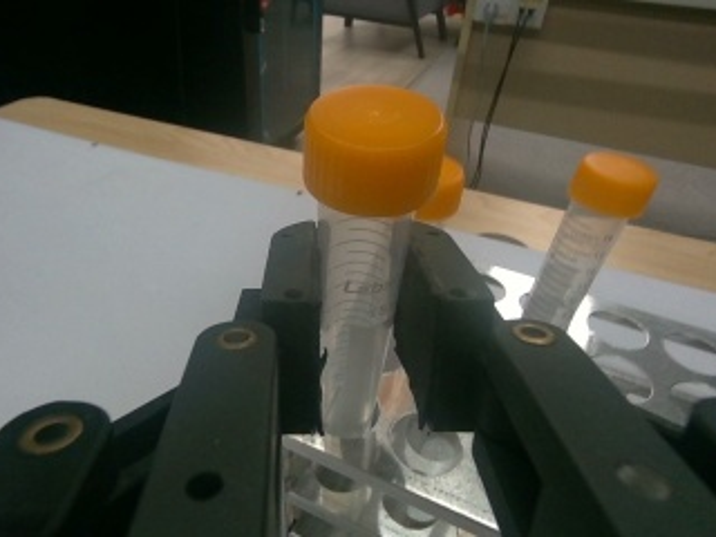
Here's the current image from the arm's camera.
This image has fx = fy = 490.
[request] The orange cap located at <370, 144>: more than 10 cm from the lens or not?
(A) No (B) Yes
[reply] (A)
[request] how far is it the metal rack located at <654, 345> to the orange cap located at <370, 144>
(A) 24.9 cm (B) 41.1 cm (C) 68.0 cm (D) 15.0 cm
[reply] (A)
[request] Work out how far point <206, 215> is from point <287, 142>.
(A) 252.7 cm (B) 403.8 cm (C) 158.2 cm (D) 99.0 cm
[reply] (C)
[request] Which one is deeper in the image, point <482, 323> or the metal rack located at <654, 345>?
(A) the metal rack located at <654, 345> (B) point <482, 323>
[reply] (A)
